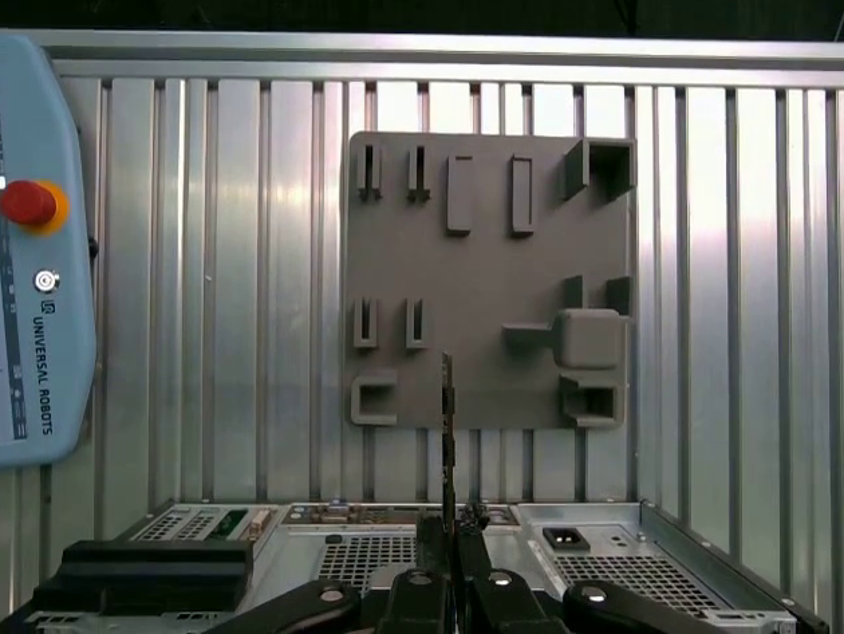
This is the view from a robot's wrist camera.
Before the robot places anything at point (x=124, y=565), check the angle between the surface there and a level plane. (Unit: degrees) About 62 degrees
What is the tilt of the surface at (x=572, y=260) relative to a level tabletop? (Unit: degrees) About 1 degree
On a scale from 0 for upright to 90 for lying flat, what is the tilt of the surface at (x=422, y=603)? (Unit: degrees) About 0 degrees
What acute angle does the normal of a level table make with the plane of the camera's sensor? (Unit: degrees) About 87 degrees
